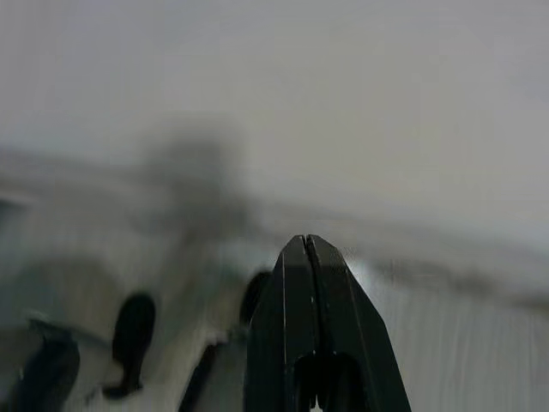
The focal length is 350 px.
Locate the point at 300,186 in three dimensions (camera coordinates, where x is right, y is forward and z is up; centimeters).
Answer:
(1.8, 24.1, 1.1)

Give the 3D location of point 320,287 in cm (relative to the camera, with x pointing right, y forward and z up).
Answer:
(1.0, 7.9, -1.9)

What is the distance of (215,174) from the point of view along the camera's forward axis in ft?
0.85

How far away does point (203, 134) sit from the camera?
9.95 inches

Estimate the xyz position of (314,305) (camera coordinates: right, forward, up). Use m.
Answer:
(0.008, 0.075, -0.022)

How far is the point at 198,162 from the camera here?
25.9cm

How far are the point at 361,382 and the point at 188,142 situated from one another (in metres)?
0.22

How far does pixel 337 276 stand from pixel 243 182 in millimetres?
182

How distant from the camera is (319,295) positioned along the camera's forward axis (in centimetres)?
7.7

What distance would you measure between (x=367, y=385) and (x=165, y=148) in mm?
233

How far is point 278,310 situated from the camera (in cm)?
7.3

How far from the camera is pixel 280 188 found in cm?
24.6

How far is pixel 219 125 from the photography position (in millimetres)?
250

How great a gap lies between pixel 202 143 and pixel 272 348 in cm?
20.7

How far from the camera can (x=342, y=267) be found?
0.278 feet

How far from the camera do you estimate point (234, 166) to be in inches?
9.94

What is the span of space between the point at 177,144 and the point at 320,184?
0.358 feet
